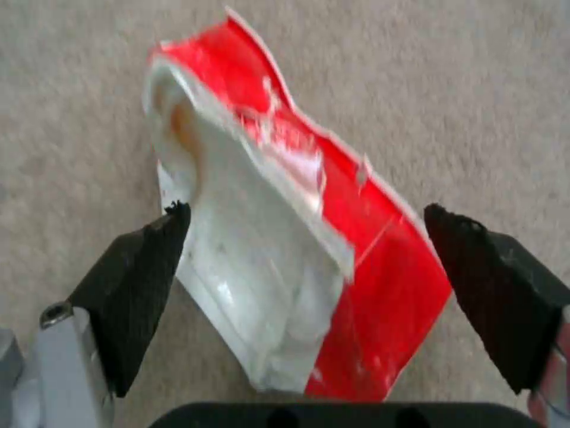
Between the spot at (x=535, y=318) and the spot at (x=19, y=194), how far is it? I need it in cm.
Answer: 18.7 centimeters
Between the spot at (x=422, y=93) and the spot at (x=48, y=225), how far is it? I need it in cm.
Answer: 21.7 centimeters
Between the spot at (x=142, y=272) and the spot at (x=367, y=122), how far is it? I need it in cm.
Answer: 14.1 centimeters
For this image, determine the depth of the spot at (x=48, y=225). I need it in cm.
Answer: 12.3 centimeters
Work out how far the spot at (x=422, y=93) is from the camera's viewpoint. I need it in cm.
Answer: 19.5 centimeters
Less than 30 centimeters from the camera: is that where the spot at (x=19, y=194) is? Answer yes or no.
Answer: yes
